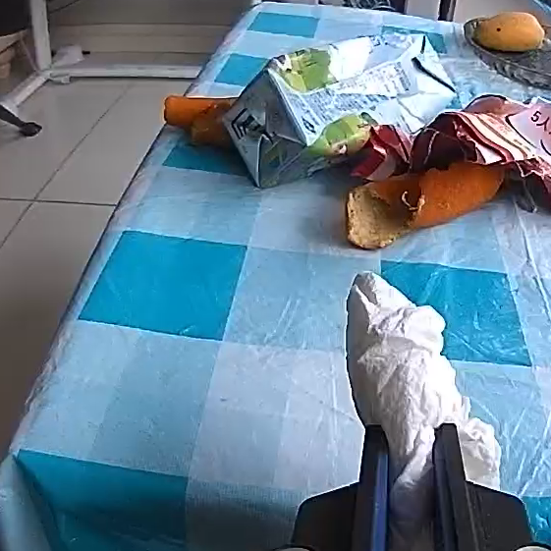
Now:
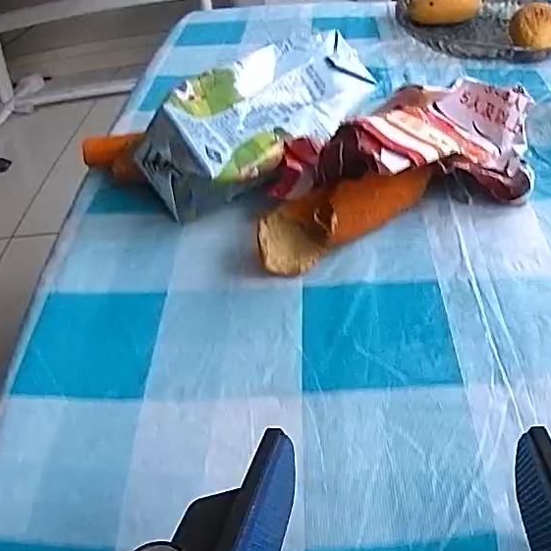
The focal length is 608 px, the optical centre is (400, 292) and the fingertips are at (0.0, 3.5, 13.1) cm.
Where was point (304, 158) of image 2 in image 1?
[390, 144]
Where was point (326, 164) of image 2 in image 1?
[415, 151]
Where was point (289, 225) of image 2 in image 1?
[372, 203]
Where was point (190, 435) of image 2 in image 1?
[270, 379]
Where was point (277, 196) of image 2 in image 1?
[359, 176]
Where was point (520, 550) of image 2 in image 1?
out of view
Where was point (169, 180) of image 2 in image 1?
[257, 144]
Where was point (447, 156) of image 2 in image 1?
[527, 160]
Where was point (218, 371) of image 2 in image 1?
[299, 325]
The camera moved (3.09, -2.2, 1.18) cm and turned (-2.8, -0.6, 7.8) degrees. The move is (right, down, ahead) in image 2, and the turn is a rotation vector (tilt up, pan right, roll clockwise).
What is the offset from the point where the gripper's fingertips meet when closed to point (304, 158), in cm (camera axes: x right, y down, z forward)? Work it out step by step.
Same point in image 1: (390, 144)
Lens distortion: small
With the camera's turn undone = (390, 144) rotated by (2.8, 0.6, -7.8) degrees = (374, 115)
Parallax in x = 374 - 304 = 70 px
Pixels from centre = 374 - 400 = -26 px
Depth = (focal length × move right - pixels from centre × move ahead) / parallax = (608 × 3.09 - (-26) × 1.18) / 70 = (1878.72 - (-30.68)) / 70 = 1909.4 / 70 = 27.3 cm
Right of the camera ≈ -4.4 cm
Down from the camera ≈ -6.2 cm
From the fingertips = (right, down, depth) - fingertips = (-4.4, -6.2, 27.3) - (0.0, 3.5, 13.1) = (-4.4, -9.7, 14.2) cm
If I closed now, would that point be between the fingertips? no
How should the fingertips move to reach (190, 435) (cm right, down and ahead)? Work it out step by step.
Same point in image 1: (270, 379)
Lens distortion: too large to triangulate
Depth by eye ≈ 18.2 cm
Right of the camera ≈ -6.7 cm
Down from the camera ≈ 4.6 cm
From the fingertips = (right, down, depth) - fingertips = (-6.7, 4.6, 18.2) - (0.0, 3.5, 13.1) = (-6.7, 1.1, 5.1) cm
If I closed now, would that point be between the fingertips? no
